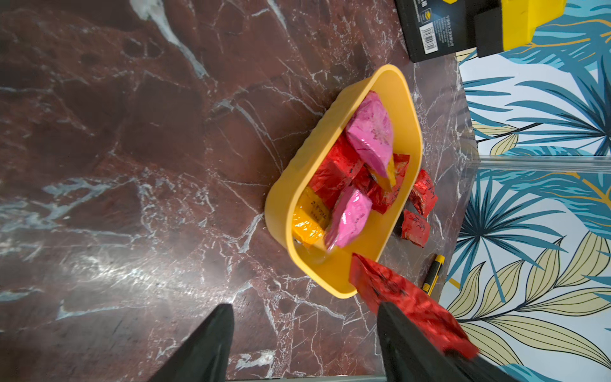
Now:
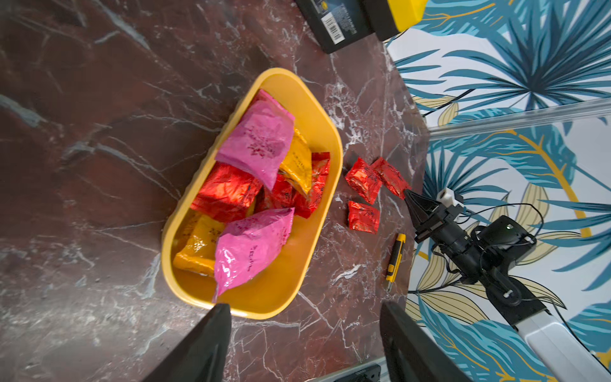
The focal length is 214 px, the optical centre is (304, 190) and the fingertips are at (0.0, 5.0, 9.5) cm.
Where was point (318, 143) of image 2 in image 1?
[400, 144]
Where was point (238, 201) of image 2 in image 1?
[340, 181]
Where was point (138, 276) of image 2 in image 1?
[240, 231]
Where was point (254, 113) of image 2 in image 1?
[372, 102]
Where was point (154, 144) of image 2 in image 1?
[273, 115]
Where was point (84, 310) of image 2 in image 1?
[199, 248]
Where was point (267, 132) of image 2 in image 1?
[379, 122]
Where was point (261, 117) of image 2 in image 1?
[376, 107]
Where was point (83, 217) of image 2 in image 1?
[215, 166]
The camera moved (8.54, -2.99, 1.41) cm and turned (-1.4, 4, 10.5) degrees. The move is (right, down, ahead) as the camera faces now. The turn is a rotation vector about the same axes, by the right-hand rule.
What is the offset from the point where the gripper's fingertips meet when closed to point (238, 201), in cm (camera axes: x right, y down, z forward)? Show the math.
Same point in image 1: (340, 181)
Lens distortion: small
With the camera's turn undone = (340, 181) rotated by (1.4, -4, -10.5) degrees = (322, 171)
Shift in x = 322 − 238 = 84 px
Pixels from centre = 322 − 304 = 18 px
Depth = (focal length × move right − pixels from centre × move ahead) / shift = (214 × 8.54 − 18 × 1.41) / 84 = (1827.56 − 25.38) / 84 = 1802.18 / 84 = 21.5 cm
Right of the camera = (x − centre x) × depth / focal length = (238 − 304) × 21.5 / 214 = -6.6 cm
Down from the camera = (y − centre y) × depth / focal length = (201 − 190) × 21.5 / 214 = 1.1 cm
From the fingertips = (right, down, depth) − fingertips = (-6.6, 1.1, 21.5) − (0.0, 5.0, 9.5) = (-6.6, -3.9, 12.0) cm
Between the fingers? no
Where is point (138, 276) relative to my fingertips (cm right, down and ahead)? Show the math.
Same point in image 1: (240, 231)
Lens distortion: small
With the camera's turn undone = (240, 231) rotated by (1.4, -4, -10.5) degrees = (232, 239)
Shift in x = 232 − 138 = 94 px
Pixels from centre = 232 − 304 = -72 px
Depth = (focal length × move right − pixels from centre × move ahead) / shift = (214 × 8.54 − (-72) × 1.41) / 94 = (1827.56 − (-101.52)) / 94 = 1929.08 / 94 = 20.5 cm
Right of the camera ≈ -15.9 cm
Down from the camera ≈ 7.8 cm
From the fingertips = (right, down, depth) − fingertips = (-15.9, 7.8, 20.5) − (0.0, 5.0, 9.5) = (-15.9, 2.8, 11.0) cm
Between the fingers? no
